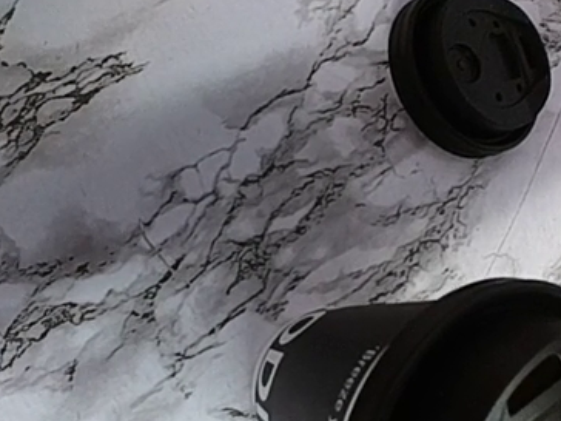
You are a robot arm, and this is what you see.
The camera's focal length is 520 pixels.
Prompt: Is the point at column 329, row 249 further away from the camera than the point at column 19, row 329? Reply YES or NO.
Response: YES.

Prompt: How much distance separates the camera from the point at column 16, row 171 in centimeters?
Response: 17.0

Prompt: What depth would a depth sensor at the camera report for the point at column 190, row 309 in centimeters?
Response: 18.9

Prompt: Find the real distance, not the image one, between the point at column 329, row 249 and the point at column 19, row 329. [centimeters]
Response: 12.4

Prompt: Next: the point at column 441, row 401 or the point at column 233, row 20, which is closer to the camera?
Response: point at column 441, row 401

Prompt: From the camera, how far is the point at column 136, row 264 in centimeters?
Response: 18.3

